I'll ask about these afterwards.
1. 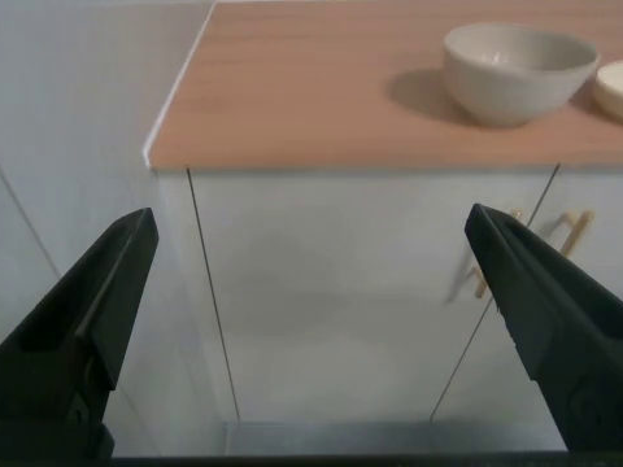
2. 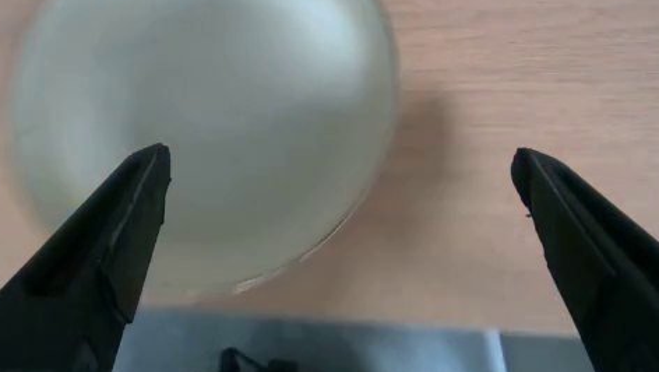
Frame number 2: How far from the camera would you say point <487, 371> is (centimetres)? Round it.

Close to 16 cm.

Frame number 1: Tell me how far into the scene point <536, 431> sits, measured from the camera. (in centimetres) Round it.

99 cm, roughly.

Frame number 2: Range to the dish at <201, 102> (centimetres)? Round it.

19 cm.

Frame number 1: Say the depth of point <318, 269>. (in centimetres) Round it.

It's 53 cm away.

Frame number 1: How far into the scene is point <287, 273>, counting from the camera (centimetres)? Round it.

It's roughly 54 cm from the lens.

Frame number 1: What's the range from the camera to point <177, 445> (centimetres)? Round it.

That's 53 cm.

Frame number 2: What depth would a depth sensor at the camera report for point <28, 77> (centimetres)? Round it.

18 cm from the camera.

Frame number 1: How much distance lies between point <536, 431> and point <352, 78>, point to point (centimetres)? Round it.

Roughly 92 cm.

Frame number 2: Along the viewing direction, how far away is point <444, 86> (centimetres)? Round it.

Roughly 18 cm from the viewpoint.

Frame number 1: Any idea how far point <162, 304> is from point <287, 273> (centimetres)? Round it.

roughly 16 cm

